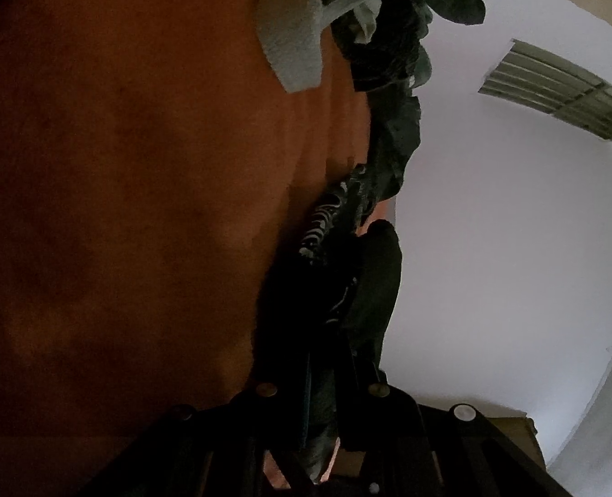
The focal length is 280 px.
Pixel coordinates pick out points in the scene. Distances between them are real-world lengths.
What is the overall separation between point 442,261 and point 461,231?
0.587ft

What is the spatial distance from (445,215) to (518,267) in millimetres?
491

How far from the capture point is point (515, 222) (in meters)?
1.123

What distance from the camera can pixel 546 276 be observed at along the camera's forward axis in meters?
1.083

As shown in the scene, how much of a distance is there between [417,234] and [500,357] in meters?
0.870

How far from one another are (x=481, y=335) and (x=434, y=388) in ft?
1.325

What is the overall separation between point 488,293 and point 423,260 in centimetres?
40.2

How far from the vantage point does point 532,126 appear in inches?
39.87

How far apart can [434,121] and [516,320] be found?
1.140m

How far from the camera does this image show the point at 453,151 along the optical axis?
1.188 m

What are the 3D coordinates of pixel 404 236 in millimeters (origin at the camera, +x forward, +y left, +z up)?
(1318, -481, 61)

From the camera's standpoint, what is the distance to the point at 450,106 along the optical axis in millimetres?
1147

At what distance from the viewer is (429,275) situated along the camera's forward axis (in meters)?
1.295

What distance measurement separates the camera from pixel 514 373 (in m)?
1.180

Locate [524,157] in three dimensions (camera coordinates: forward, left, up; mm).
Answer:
(1061, -1101, 485)

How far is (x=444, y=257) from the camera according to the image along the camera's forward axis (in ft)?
4.159

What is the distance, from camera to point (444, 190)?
4.061 feet

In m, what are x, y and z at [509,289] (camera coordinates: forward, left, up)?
(1.168, -1.048, -0.204)
